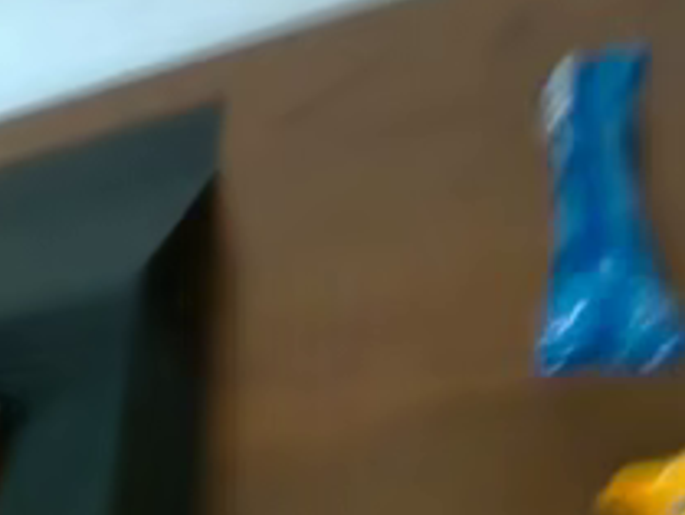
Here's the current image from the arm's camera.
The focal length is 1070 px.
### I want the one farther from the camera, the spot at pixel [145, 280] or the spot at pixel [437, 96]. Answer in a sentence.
The farther one is the spot at pixel [437, 96].

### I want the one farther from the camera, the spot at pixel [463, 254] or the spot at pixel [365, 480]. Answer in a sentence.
The farther one is the spot at pixel [463, 254].

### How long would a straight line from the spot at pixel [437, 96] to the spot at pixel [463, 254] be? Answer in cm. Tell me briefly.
Around 13.1 centimetres.

